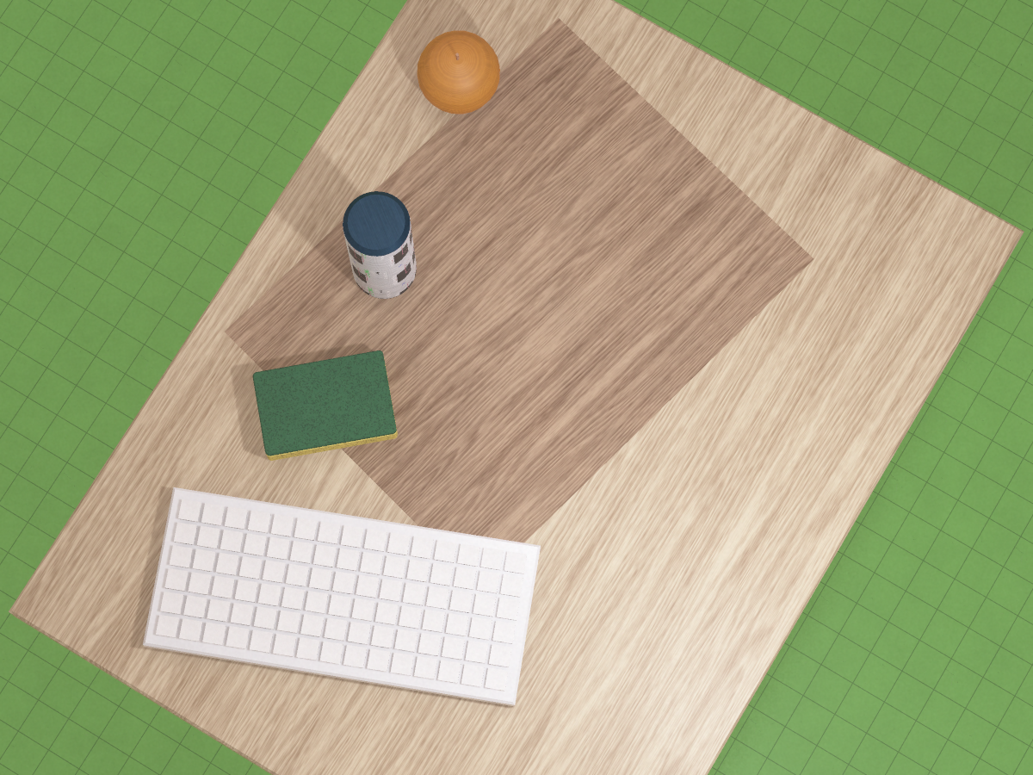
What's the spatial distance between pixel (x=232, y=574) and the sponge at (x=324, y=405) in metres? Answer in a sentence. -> It's about 0.16 m.
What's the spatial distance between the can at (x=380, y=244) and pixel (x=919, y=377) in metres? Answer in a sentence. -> It's about 0.46 m.
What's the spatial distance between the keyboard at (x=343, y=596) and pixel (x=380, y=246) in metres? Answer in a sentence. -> It's about 0.28 m.
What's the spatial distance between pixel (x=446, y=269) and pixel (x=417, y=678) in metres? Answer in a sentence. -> It's about 0.34 m.
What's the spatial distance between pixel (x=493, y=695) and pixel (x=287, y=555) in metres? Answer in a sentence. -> It's about 0.20 m.
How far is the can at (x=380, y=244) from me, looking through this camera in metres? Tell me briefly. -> Somewhere near 2.09 m.
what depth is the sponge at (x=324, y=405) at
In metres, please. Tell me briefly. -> Estimated at 2.17 m.
